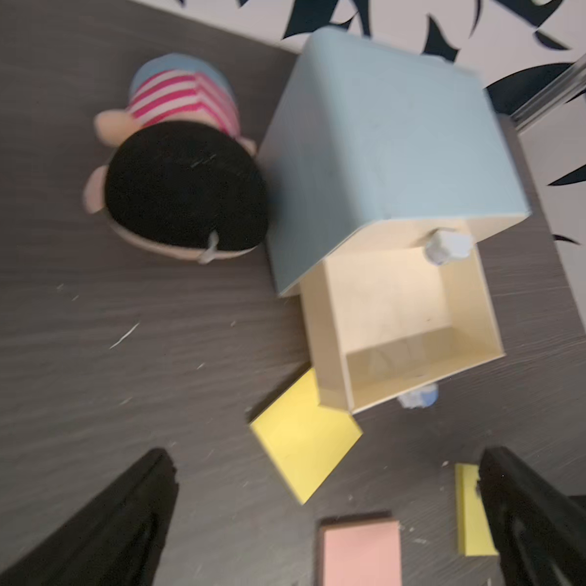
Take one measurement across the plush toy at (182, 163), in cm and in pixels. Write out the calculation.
True size ~ 16.4 cm
Endpoints: (169, 256), (197, 59)
Size in the image = sqrt((197 - 169)**2 + (256 - 59)**2) = 199 px
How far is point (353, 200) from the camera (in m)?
0.196
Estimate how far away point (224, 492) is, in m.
0.257
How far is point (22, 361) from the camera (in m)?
0.225
